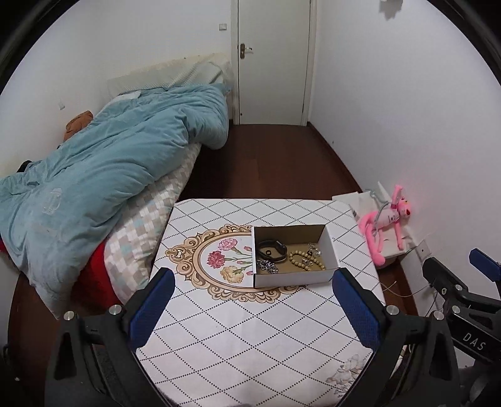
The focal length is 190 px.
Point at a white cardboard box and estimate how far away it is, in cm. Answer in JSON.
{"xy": [289, 274], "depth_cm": 35.6}
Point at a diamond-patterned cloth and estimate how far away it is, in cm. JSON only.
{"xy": [284, 348], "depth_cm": 30.5}
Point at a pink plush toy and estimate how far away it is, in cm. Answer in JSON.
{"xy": [399, 209], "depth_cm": 74.9}
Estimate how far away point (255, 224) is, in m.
0.533
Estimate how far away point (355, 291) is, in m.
0.081
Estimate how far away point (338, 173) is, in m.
1.529
